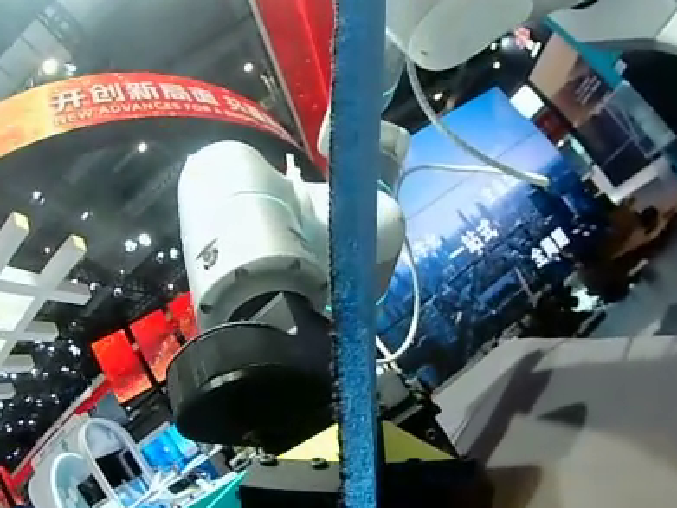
For this image, determine the depth of the spot at (447, 14). Report lengths in m. Round it. Answer: ~0.3 m
How far away from the viewer does the spot at (582, 330) sit in m? Round it. Answer: ~2.3 m
what is distance of the spot at (265, 58) to the camera
Report lengths in m. Round it. Answer: ~5.0 m
Estimate depth: the spot at (516, 416). Report lengths in m. Round it. Answer: ~0.4 m
